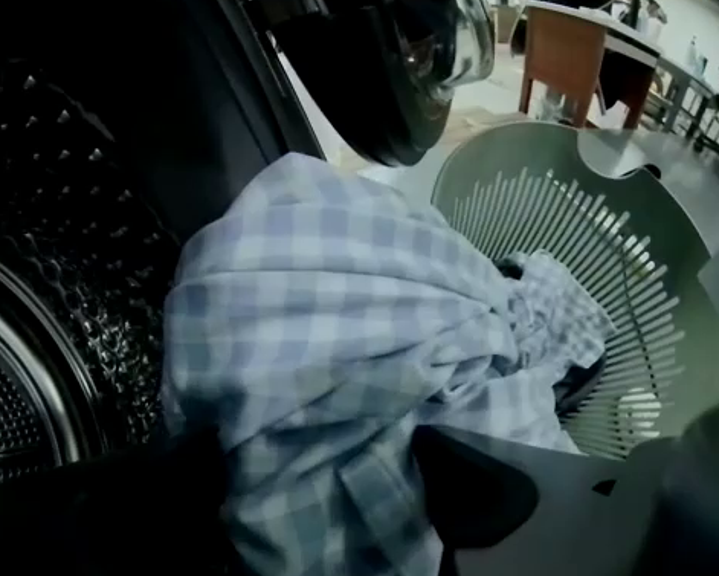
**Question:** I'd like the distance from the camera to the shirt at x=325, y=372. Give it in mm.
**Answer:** 82 mm

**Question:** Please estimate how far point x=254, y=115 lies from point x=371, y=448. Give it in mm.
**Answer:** 153 mm

